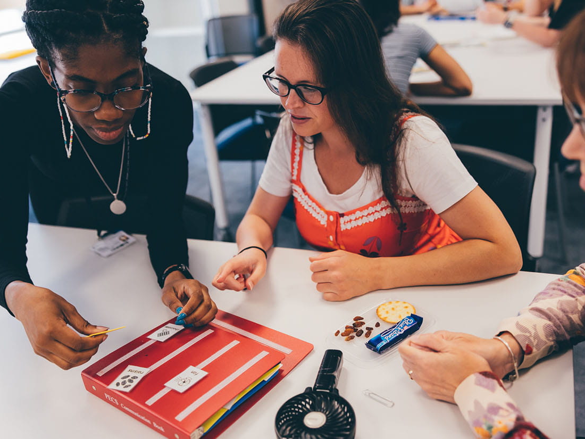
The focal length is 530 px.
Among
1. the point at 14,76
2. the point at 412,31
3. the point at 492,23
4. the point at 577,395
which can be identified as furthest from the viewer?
the point at 492,23

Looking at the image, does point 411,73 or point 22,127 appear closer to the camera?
point 22,127

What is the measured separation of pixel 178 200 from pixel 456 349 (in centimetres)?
78

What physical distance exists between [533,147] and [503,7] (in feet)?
7.79

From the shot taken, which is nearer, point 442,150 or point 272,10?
point 442,150

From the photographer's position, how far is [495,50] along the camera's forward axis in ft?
10.1

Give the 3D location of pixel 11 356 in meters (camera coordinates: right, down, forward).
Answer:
(-0.54, 0.26, 1.03)

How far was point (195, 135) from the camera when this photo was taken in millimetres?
4885

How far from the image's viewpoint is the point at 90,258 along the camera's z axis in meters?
1.36

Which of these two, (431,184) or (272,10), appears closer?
(431,184)

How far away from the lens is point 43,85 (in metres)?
1.28

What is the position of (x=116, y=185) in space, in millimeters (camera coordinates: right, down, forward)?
(-493, -96, 1502)

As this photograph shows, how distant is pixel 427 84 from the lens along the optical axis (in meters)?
2.34

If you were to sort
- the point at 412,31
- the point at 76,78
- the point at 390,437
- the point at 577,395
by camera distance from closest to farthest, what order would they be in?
the point at 390,437
the point at 76,78
the point at 577,395
the point at 412,31

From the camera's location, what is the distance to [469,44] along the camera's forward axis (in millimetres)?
3284

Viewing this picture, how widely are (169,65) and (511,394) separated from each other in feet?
17.9

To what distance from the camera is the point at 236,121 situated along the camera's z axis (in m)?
3.19

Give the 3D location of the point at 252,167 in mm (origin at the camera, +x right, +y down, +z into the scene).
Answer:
(-253, -325, 3360)

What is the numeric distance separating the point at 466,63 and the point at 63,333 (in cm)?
253

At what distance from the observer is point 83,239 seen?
4.76 feet

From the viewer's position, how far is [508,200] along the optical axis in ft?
4.31

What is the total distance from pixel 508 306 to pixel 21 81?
119cm

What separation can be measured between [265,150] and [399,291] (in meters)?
1.67
